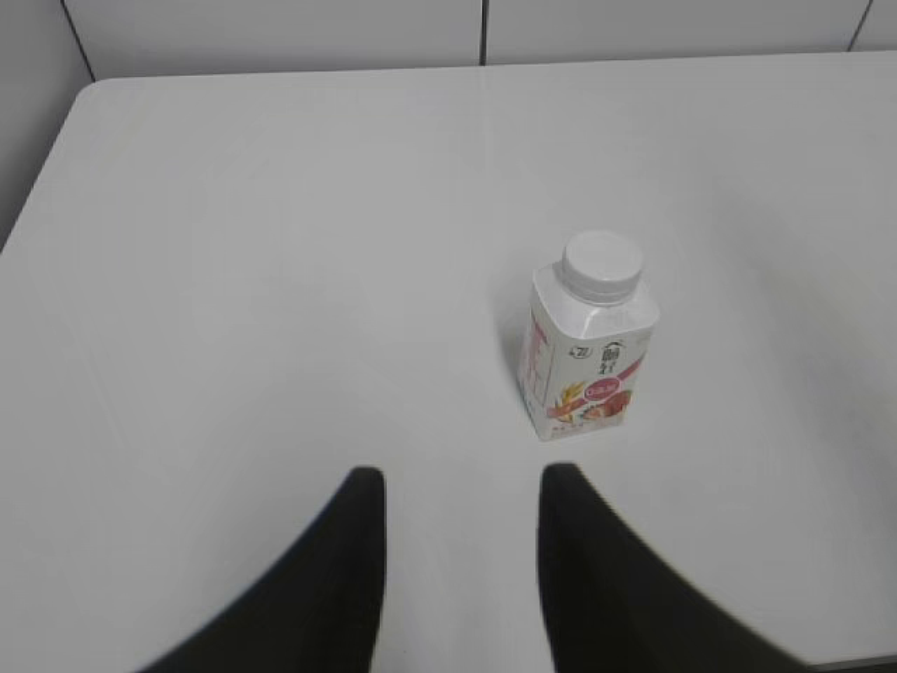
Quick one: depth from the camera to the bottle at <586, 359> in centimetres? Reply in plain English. Relative to the camera, the bottle at <586, 359> sits at a depth of 34.7 cm.
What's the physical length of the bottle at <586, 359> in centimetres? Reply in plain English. The true length of the bottle at <586, 359>, not its pixel size, is 11.5 cm.
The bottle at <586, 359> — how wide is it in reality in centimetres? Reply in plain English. From the image, the width of the bottle at <586, 359> is estimated at 6.4 cm.
